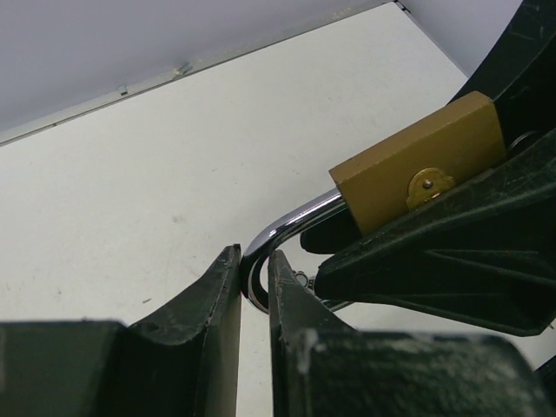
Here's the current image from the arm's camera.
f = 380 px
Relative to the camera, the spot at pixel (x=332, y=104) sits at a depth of 0.695 meters.
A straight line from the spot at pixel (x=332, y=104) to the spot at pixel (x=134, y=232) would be 0.412 meters long.
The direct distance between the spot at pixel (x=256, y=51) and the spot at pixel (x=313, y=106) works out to 0.169 meters.
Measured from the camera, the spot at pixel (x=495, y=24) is 0.699 meters away.
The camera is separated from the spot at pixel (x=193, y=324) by 0.075 meters.
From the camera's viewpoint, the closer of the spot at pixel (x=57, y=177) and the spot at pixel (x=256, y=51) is the spot at pixel (x=57, y=177).
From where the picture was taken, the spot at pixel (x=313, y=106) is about 0.690 meters away.
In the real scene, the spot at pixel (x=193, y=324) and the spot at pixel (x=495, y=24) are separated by 0.835 meters, point to point.
